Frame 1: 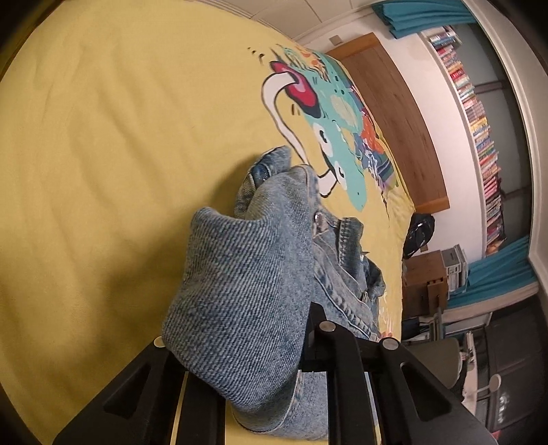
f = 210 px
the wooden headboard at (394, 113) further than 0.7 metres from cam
yep
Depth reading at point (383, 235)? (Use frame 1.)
0.702 metres.
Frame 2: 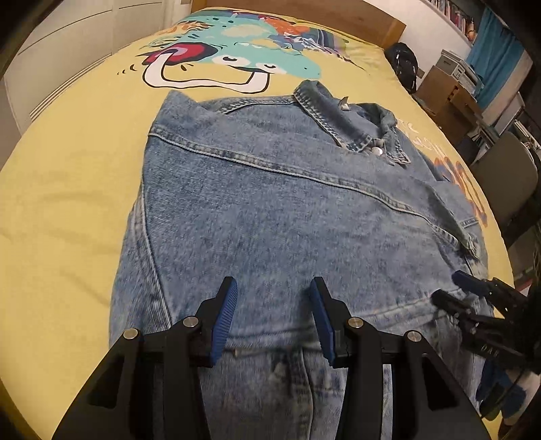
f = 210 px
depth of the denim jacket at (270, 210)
It's 0.148 metres away.
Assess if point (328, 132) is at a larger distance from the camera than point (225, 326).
yep
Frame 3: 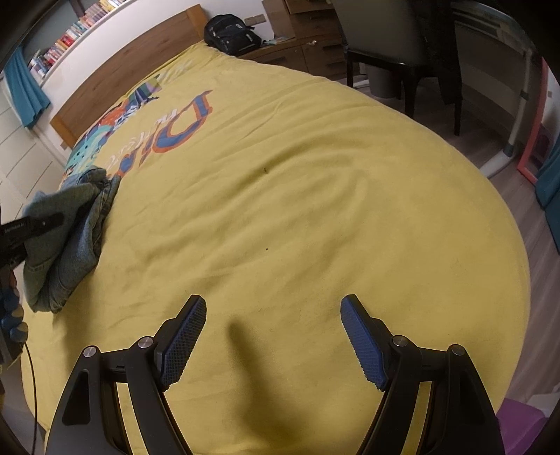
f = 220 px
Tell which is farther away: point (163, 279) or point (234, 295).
Point (163, 279) sits farther back.
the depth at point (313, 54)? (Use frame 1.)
Estimated at 0.789 metres.
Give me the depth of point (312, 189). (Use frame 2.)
It's 0.166 metres away.
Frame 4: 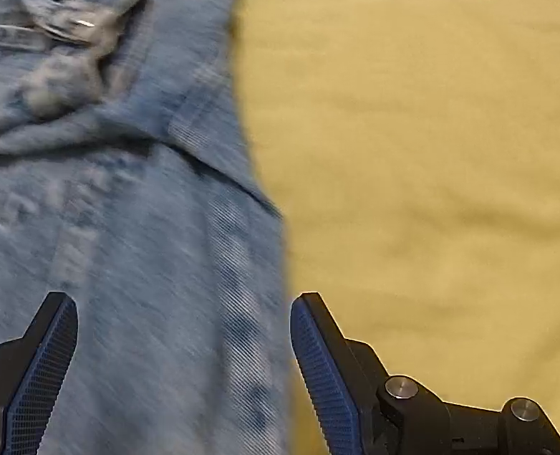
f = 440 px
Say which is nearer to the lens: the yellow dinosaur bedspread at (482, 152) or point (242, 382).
Point (242, 382) is nearer the lens.
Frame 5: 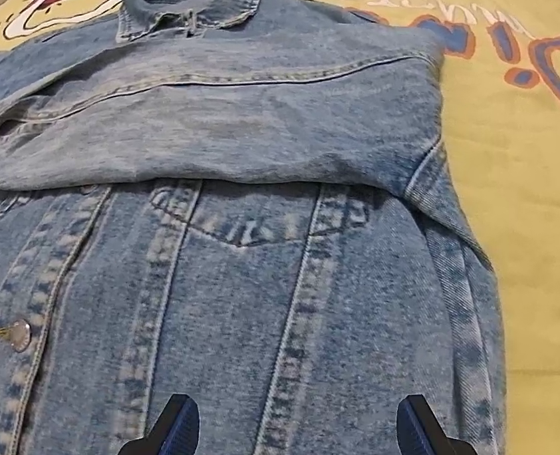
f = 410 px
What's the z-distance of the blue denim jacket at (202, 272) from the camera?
I'd estimate 0.186 metres.
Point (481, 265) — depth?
Somewhere near 0.176 metres.
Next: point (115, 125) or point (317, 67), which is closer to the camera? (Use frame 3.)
That would be point (115, 125).
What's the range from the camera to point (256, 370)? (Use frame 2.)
Somewhere near 0.102 metres.
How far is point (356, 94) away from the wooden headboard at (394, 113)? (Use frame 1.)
Looks like 0.422 metres.
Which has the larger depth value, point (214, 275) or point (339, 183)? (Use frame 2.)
That's point (339, 183).
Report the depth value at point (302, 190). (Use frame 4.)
0.194 metres from the camera.
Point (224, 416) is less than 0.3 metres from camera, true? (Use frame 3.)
yep
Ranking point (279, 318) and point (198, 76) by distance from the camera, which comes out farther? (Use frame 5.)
Point (198, 76), I'd say.
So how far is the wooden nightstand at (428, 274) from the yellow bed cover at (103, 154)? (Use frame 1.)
2.074 metres or so.
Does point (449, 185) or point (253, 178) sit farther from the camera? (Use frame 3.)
My answer is point (253, 178).
